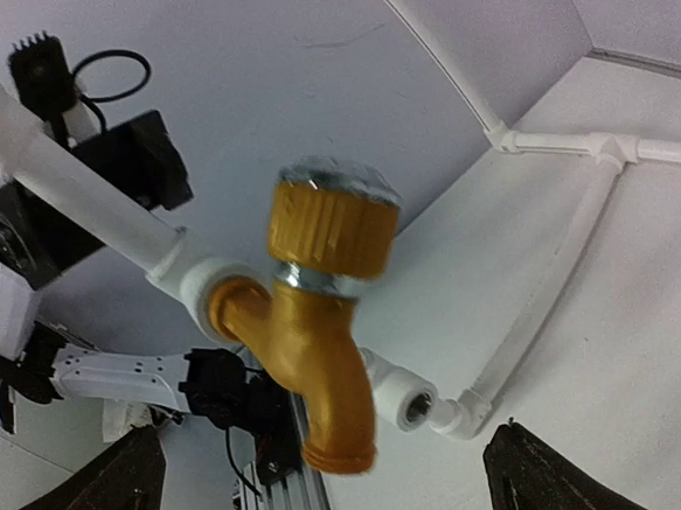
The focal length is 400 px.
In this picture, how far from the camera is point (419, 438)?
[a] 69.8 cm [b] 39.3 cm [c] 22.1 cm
[b] 39.3 cm
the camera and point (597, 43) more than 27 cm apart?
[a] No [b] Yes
[b] Yes
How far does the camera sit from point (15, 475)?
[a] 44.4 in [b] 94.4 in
[a] 44.4 in
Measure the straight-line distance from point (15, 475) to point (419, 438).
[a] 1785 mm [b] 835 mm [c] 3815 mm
[a] 1785 mm
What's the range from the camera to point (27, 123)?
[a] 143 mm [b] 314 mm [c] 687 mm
[a] 143 mm
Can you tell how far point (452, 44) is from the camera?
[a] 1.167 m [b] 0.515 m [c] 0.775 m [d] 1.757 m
[b] 0.515 m
